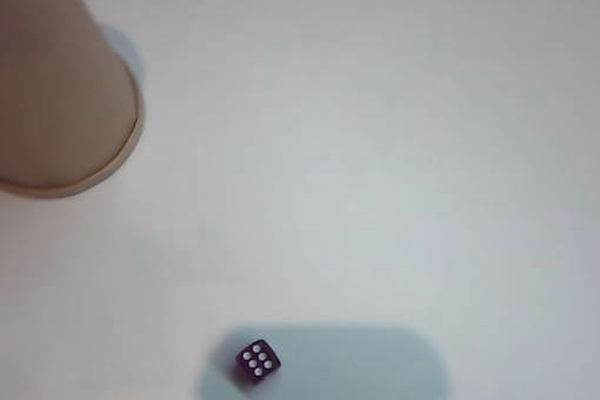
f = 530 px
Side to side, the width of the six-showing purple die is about 1.2 centimetres.
